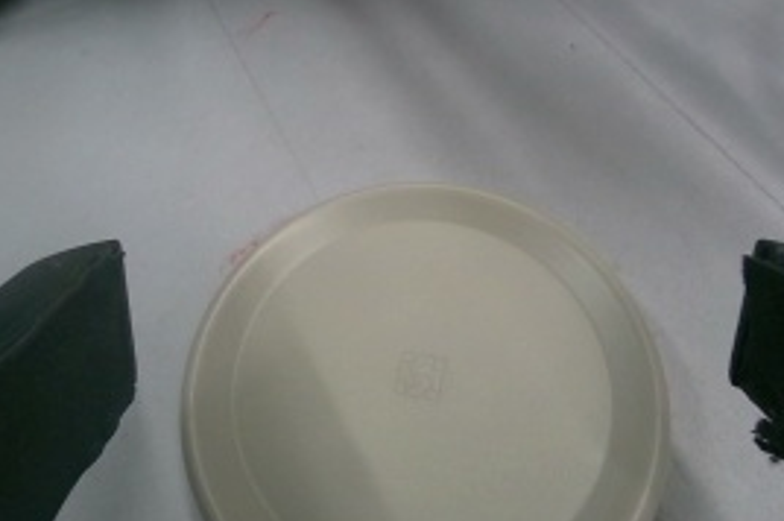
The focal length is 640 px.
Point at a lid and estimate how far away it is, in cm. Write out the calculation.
Location: (428, 396)
Opposite edges: (188, 381), (662, 381)
Size in pixels = 662 - 188 = 474 px
True size ~ 7.9 cm
Distance from the camera = focal length * true size / size in pixels = 640 * 7.9 / 474 = 10.7 cm
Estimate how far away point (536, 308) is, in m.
0.11
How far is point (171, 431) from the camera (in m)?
0.12
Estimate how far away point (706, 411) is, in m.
0.12
